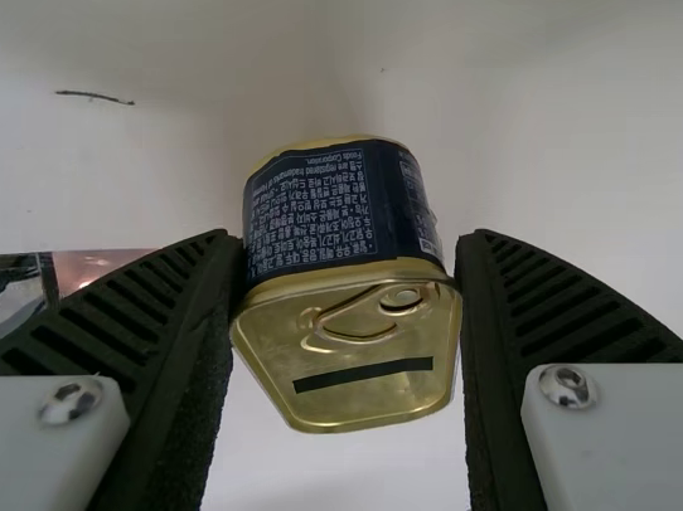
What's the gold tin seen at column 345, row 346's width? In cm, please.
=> 4.8 cm
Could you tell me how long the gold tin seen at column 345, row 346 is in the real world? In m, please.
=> 0.083 m
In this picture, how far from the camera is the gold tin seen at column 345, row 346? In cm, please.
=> 12.2 cm
